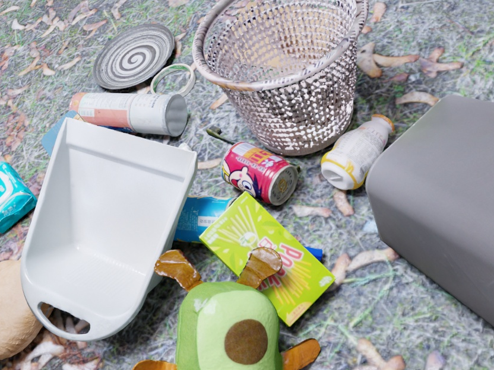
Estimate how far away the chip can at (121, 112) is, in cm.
96.2
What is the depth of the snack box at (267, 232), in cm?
67.8
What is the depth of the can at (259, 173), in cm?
77.5
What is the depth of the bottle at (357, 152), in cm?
73.1
